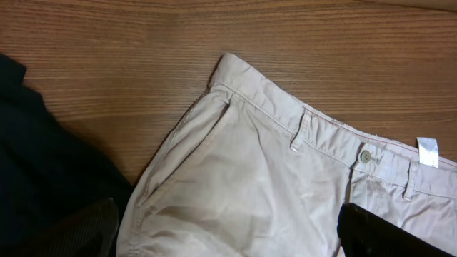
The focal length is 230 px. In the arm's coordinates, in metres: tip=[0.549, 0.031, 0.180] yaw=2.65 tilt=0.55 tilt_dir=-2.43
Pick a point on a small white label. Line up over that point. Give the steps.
Small white label: at (429, 155)
Spot straight below the gripper: (195, 165)
Gap right in the picture ≈ 0.353 m
Gap up in the picture ≈ 0.008 m
Picture right, in the arm's axes = (cos(yaw), sin(yaw)) = (cos(2.65), sin(2.65)) = (-0.882, 0.472)
Picture up, in the arm's axes = (-sin(yaw), cos(yaw)) = (-0.472, -0.882)
Move = gap right × picture right + gap up × picture up = 0.353 × (-0.882, 0.472) + 0.008 × (-0.472, -0.882) = (-0.315, 0.160) m
Goal = tip + move = (0.549, 0.031) + (-0.315, 0.160) = (0.234, 0.191) m
Distance to move = √((-0.315)² + 0.160²) = 0.353 m
Lined up to begin with (within 0.02 m)? 0.353 ≥ 0.02, so no
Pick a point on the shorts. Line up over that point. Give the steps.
Shorts: at (258, 168)
Spot straight below the gripper: (195, 165)
Gap right in the picture ≈ 0.079 m
Gap up in the picture ≈ -0.005 m
Picture right, in the arm's axes = (cos(yaw), sin(yaw)) = (cos(2.65), sin(2.65)) = (-0.882, 0.472)
Picture up, in the arm's axes = (-sin(yaw), cos(yaw)) = (-0.472, -0.882)
Move = gap right × picture right + gap up × picture up = 0.079 × (-0.882, 0.472) + (-0.005) × (-0.472, -0.882) = (-0.067, 0.042) m
Goal = tip + move = (0.549, 0.031) + (-0.067, 0.042) = (0.482, 0.073) m
Distance to move = √((-0.067)² + 0.042²) = 0.079 m
Lined up to begin with (within 0.02 m)? 0.079 ≥ 0.02, so no
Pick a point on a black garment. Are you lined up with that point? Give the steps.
Black garment: at (59, 175)
Spot straight below the gripper: (195, 165)
Gap right in the picture ≈ -0.138 m
Gap up in the picture ≈ -0.007 m
Picture right, in the arm's axes = (cos(yaw), sin(yaw)) = (cos(2.65), sin(2.65)) = (-0.882, 0.472)
Picture up, in the arm's axes = (-sin(yaw), cos(yaw)) = (-0.472, -0.882)
Move = gap right × picture right + gap up × picture up = -0.138 × (-0.882, 0.472) + (-0.007) × (-0.472, -0.882) = (0.125, -0.059) m
Goal = tip + move = (0.549, 0.031) + (0.125, -0.059) = (0.674, -0.028) m
Distance to move = √(0.125² + (-0.059)²) = 0.138 m
Lined up (within 0.02 m)? 0.138 ≥ 0.02, so no
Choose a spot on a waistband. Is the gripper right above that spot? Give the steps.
Waistband: at (341, 142)
Spot straight below the gripper: (195, 165)
Gap right in the picture ≈ 0.200 m
Gap up in the picture ≈ 0.028 m
Picture right, in the arm's axes = (cos(yaw), sin(yaw)) = (cos(2.65), sin(2.65)) = (-0.882, 0.472)
Picture up, in the arm's axes = (-sin(yaw), cos(yaw)) = (-0.472, -0.882)
Move = gap right × picture right + gap up × picture up = 0.200 × (-0.882, 0.472) + 0.028 × (-0.472, -0.882) = (-0.190, 0.070) m
Goal = tip + move = (0.549, 0.031) + (-0.190, 0.070) = (0.359, 0.101) m
Distance to move = √((-0.190)² + 0.070²) = 0.202 m
Lined up (within 0.02 m)? 0.202 ≥ 0.02, so no
